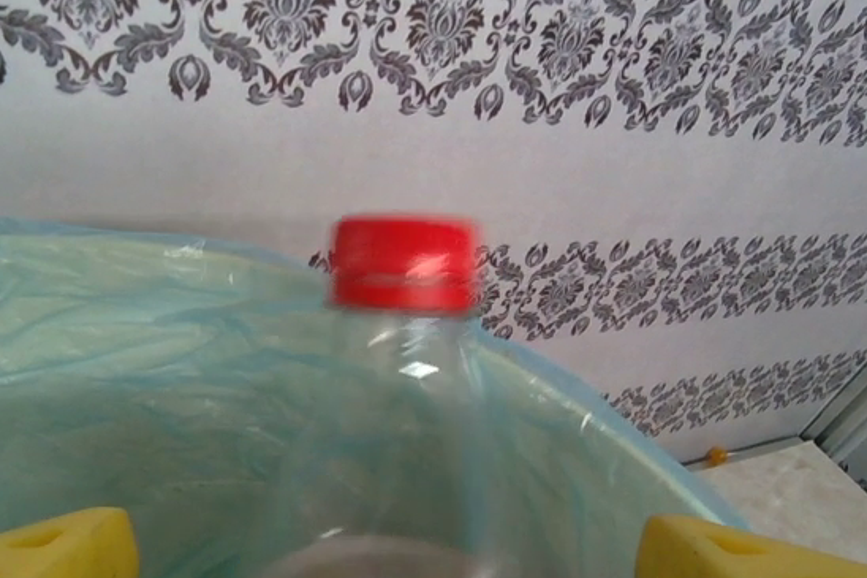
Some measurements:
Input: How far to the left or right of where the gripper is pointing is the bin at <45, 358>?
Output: Laterally, the bin at <45, 358> lies away from the gripper tips by 8 cm left.
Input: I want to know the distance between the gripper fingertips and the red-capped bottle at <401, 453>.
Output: The distance separating the red-capped bottle at <401, 453> from the fingertips is 6 cm.
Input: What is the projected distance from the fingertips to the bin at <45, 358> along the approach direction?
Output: In the gripper's forward direction, the gap from the tips to the bin at <45, 358> measures 6 cm.
